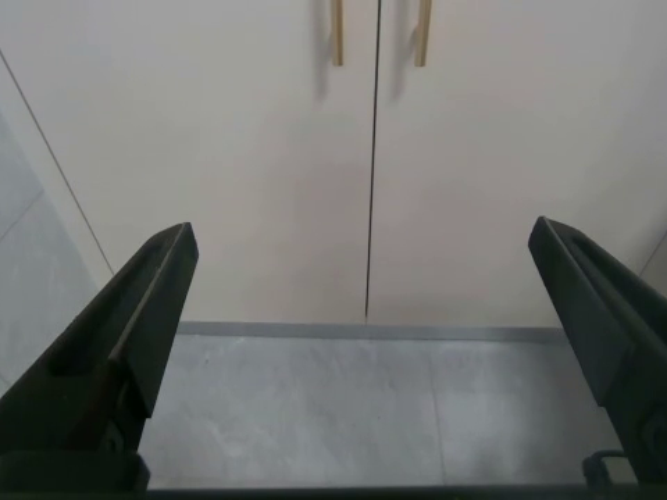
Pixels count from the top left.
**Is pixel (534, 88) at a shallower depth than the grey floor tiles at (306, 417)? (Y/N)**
Y

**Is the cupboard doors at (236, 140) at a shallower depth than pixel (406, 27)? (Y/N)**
N

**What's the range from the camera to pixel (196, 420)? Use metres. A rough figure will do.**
I'd estimate 0.81 m.

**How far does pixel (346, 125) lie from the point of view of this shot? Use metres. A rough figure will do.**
The depth is 0.54 m.

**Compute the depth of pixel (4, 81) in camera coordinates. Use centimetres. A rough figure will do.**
Approximately 51 cm.

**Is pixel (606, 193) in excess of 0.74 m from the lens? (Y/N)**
N

